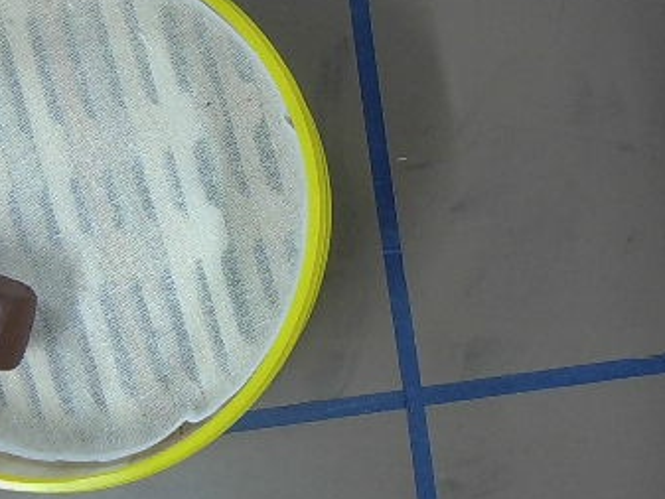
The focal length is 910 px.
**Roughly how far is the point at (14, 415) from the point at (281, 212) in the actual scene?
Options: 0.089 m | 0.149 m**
0.149 m

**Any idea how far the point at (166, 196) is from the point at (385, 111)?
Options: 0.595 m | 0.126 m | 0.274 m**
0.126 m

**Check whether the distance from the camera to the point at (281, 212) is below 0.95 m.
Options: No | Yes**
Yes

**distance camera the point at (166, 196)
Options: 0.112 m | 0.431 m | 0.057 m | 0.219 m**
0.431 m

